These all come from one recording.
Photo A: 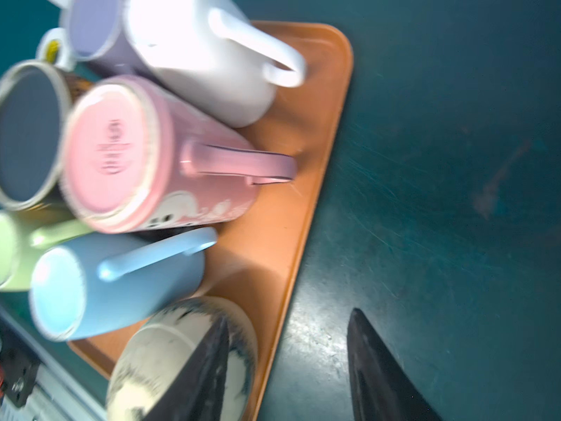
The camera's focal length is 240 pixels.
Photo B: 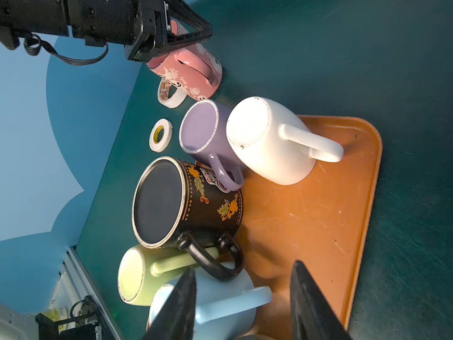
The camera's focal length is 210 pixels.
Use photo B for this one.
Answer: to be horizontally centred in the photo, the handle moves left.
